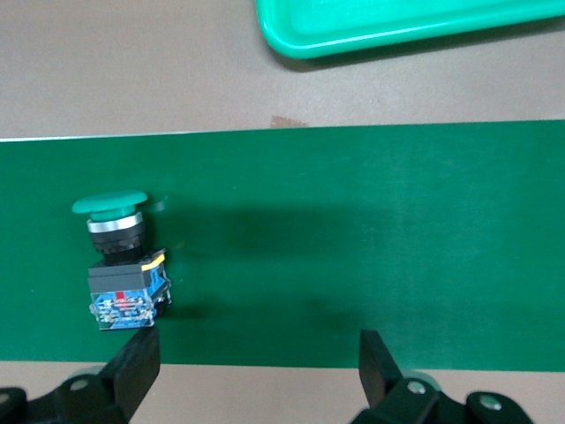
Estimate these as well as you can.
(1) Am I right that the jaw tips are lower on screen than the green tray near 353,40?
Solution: Yes.
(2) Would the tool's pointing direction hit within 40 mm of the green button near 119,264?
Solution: No.
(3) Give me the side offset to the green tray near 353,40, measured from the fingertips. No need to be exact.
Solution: Right by 58 mm.
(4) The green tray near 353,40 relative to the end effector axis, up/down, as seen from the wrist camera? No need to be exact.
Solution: Up by 167 mm.
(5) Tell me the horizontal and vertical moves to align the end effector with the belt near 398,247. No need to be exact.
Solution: Right by 77 mm; up by 36 mm.
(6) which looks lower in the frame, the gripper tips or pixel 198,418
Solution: Pixel 198,418.
